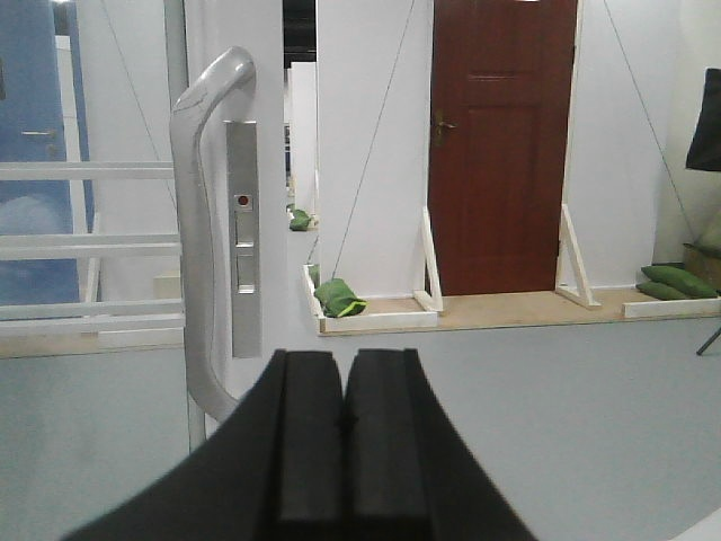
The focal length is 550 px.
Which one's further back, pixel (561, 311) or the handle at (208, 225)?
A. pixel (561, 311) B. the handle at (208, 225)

A

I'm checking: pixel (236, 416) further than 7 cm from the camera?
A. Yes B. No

A

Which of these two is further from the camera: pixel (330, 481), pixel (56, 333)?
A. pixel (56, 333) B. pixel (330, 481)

A

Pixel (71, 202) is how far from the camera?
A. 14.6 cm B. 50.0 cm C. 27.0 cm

B

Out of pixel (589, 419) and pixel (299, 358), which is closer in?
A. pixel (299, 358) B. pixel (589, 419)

A

